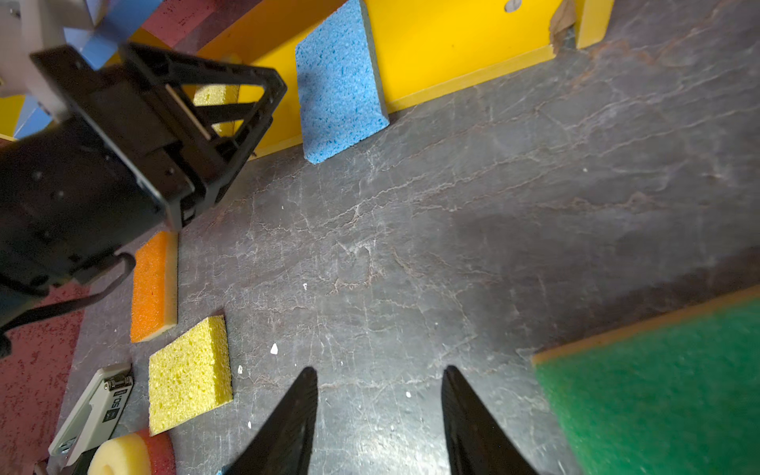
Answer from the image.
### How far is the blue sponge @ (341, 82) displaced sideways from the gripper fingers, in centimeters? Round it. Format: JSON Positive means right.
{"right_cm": -3}

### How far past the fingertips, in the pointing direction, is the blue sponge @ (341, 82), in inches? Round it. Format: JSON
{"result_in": 7}

